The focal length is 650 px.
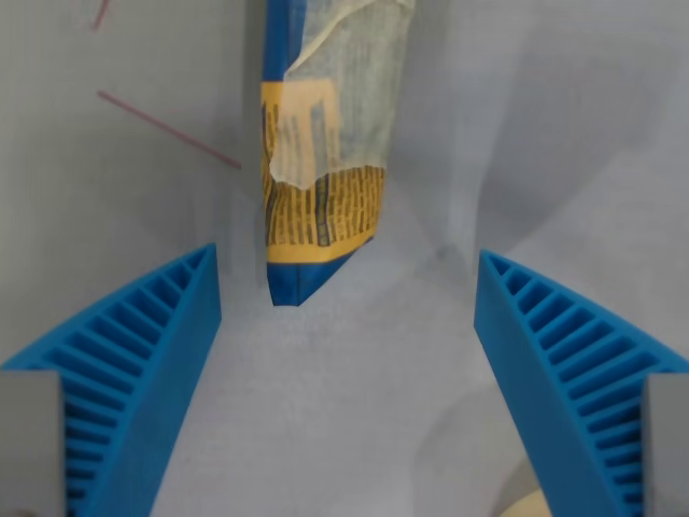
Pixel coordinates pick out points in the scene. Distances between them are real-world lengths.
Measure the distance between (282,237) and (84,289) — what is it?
0.308ft

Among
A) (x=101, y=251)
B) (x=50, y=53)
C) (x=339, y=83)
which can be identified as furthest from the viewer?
(x=101, y=251)

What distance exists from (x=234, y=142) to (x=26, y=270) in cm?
8.0

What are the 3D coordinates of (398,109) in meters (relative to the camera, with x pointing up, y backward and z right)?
(0.046, -0.192, 0.015)

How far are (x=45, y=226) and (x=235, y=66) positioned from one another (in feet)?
0.257

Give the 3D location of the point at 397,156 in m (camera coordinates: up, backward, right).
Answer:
(0.033, -0.198, 0.015)

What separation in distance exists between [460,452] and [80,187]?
0.532ft

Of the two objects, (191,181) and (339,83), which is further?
(191,181)

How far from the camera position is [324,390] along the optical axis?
232 mm

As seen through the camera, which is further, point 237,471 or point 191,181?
point 237,471

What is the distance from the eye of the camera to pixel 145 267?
211 millimetres

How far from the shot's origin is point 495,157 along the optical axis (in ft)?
0.653

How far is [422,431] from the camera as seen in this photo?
241 mm

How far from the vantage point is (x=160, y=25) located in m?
0.181

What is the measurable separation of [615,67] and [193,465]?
0.196m

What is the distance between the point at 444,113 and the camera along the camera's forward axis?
7.59 inches

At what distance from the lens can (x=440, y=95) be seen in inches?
7.50

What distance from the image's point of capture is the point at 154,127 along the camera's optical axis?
0.192m

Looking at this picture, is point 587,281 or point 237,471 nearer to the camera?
point 587,281

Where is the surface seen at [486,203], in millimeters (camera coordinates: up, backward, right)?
(19, -205, 43)

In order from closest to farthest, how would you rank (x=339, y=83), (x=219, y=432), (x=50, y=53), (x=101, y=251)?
(x=339, y=83) → (x=50, y=53) → (x=101, y=251) → (x=219, y=432)

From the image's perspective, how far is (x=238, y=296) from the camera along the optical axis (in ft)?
0.708

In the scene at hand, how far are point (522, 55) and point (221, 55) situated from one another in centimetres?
8.5
